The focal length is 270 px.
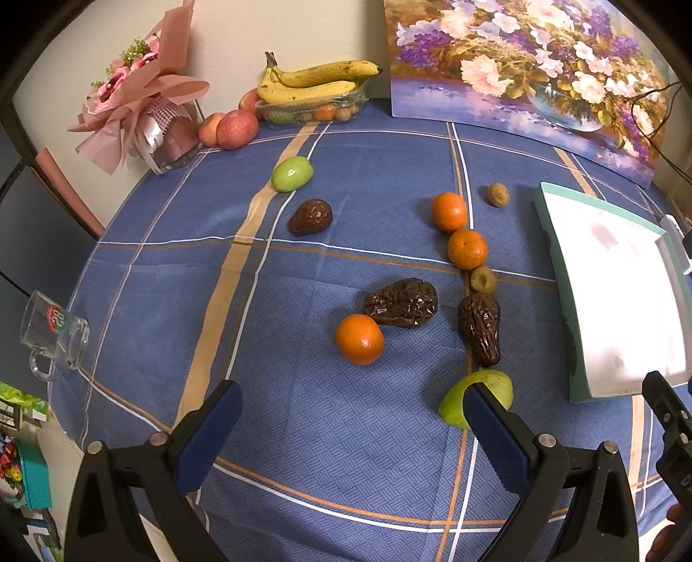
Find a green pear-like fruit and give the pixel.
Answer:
[459, 404]

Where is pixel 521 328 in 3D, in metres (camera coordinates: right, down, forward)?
(0.143, 0.021, 0.187)

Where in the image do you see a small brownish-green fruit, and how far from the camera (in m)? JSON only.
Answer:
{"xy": [483, 279], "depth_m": 0.193}

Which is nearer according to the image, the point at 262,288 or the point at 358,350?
the point at 358,350

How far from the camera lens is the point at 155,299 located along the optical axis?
9.72 inches

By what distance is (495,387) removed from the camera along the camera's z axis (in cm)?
14.2

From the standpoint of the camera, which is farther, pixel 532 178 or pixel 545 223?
pixel 532 178

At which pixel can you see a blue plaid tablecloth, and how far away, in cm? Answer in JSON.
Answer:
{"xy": [303, 411], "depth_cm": 18.1}

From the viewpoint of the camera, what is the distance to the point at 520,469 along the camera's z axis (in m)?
0.055

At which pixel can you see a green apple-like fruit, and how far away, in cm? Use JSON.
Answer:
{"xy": [292, 173], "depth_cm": 26.7}

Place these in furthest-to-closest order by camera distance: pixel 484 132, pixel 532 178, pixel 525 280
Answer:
pixel 484 132, pixel 532 178, pixel 525 280

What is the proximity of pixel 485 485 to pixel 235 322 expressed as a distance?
0.242m

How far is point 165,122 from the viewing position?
0.273 metres

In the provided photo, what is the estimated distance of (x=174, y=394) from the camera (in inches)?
7.68

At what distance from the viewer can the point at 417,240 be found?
236 mm

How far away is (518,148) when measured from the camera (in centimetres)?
29.3

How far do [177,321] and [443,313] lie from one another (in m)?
0.252

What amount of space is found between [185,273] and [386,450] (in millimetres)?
266

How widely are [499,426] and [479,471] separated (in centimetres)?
11.5

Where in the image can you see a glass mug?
[54, 335]

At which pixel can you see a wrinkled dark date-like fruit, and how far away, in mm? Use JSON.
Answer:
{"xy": [401, 303], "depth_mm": 185}

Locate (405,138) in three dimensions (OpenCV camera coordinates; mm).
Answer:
(78, -231, 315)

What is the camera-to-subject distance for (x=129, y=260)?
0.290 metres
